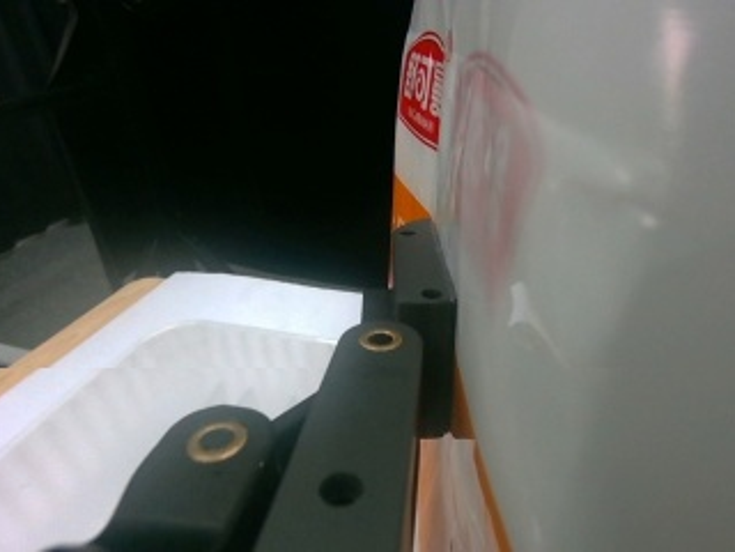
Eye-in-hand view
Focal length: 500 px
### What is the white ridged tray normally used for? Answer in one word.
Holding

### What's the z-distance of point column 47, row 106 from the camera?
1182 mm

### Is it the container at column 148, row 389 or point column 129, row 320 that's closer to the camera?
the container at column 148, row 389

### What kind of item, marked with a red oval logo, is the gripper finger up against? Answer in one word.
Package

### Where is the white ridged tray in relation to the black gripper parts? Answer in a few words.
To the left of them

